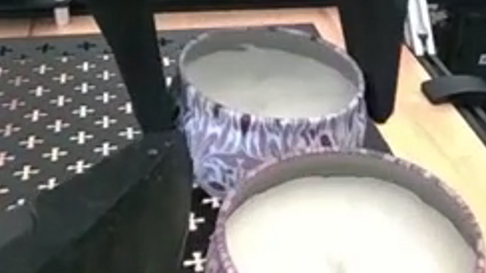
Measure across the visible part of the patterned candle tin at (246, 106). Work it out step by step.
Real span ≈ 5.9 cm
Endpoints: (182, 123), (362, 76)
Apparent span = √((362 − 182)² + (123 − 76)²) = 186 px
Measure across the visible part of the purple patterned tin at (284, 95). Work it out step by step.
Real span ≈ 5.9 cm
Endpoints: (182, 123), (361, 75)
Apparent span = √((361 − 182)² + (123 − 75)²) = 185 px
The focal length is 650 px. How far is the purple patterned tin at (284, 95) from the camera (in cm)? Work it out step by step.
Depth = focal length × real span ÷ apparent span = 650 × 5.9 ÷ 185 = 20.7 cm
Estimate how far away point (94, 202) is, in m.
0.075
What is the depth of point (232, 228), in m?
0.150
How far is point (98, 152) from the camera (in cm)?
41.6
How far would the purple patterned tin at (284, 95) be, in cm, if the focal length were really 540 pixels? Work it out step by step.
Depth = focal length × real span ÷ apparent span = 540 × 5.9 ÷ 185 = 17.2 cm
